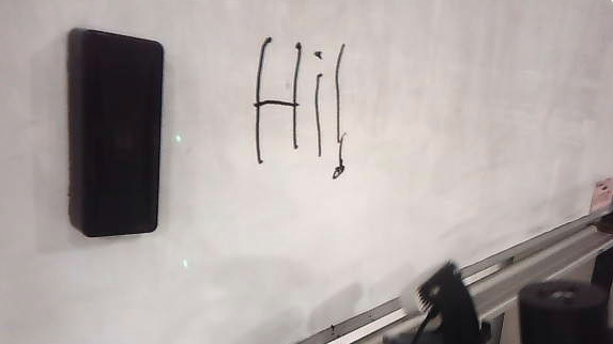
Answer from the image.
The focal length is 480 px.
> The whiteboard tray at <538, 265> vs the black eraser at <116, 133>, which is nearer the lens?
the black eraser
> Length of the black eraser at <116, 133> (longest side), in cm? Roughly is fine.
12 cm
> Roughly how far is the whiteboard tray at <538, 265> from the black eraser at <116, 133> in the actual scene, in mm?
706 mm
